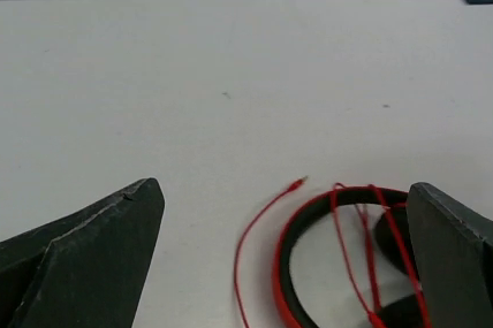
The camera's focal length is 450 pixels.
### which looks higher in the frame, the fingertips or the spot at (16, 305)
the fingertips

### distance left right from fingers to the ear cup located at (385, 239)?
8.9 centimetres right

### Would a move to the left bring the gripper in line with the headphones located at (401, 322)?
no

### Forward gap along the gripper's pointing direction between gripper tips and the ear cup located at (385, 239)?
12.4 centimetres

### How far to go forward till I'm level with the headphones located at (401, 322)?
4.4 centimetres

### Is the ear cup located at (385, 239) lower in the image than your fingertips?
yes

